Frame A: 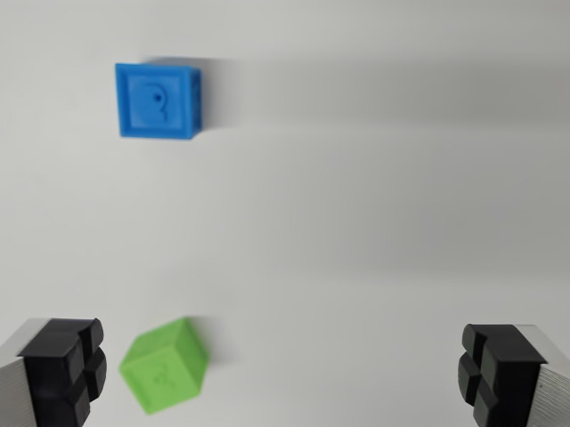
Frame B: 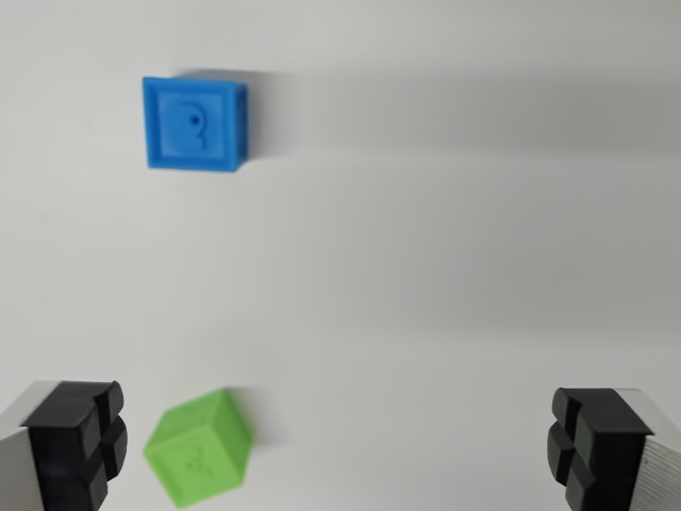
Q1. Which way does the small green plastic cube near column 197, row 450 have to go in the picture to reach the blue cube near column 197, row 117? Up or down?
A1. Up.

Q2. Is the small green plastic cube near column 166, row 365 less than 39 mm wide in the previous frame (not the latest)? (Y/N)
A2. N.

